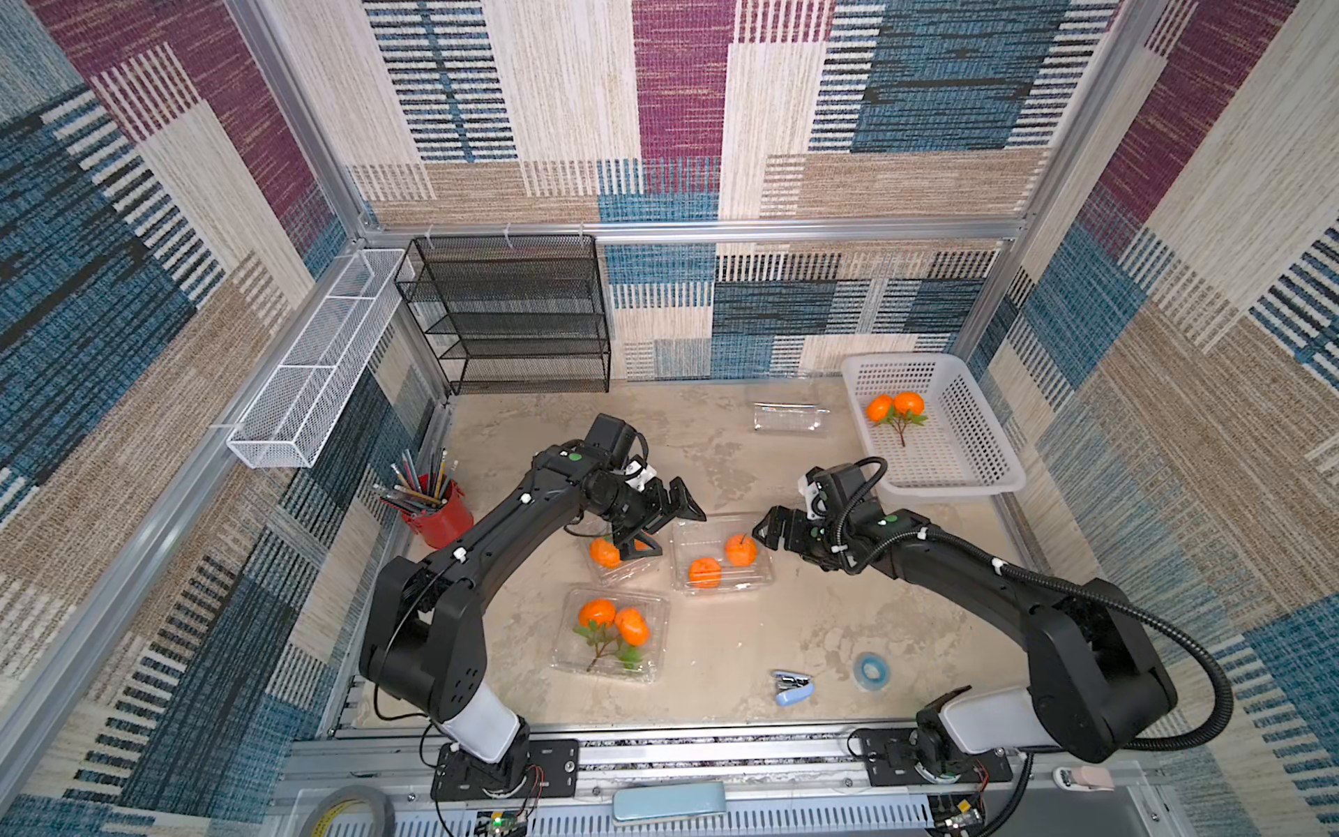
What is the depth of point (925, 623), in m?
0.876
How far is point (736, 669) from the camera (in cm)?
84.3
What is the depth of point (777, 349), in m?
1.217
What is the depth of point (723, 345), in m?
1.202
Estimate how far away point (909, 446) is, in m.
1.100
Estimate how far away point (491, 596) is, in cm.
49.5
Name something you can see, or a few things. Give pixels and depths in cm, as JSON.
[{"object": "white plastic perforated basket", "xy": [930, 427], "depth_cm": 113.9}, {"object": "orange pair with leaves", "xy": [899, 409], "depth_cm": 111.8}, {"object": "blue stapler", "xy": [798, 688], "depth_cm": 80.3}, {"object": "orange in middle container", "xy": [706, 572], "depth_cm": 89.4}, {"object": "blue tape roll", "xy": [872, 672], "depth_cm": 83.0}]
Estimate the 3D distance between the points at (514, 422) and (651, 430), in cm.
31.0
